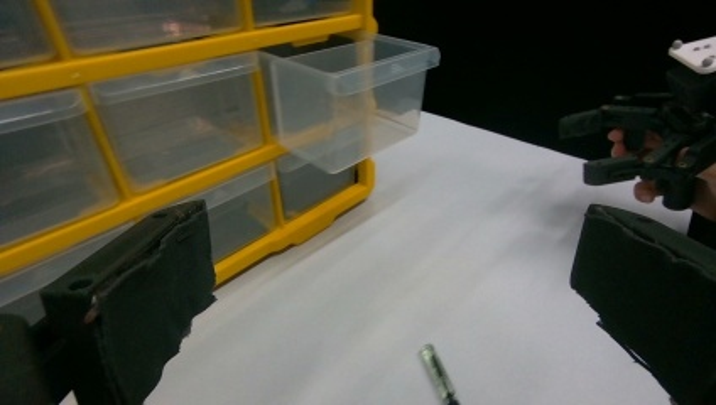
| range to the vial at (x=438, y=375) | 10.6 inches |
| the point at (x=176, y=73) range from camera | 9.7 inches |
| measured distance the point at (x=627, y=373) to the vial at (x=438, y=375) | 5.7 inches |
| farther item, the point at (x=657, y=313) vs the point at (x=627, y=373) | The point at (x=627, y=373) |
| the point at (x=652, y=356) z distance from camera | 2.8 inches |
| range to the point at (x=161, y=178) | 10.8 inches |
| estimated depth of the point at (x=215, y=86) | 10.9 inches |
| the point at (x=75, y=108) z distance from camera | 8.2 inches |
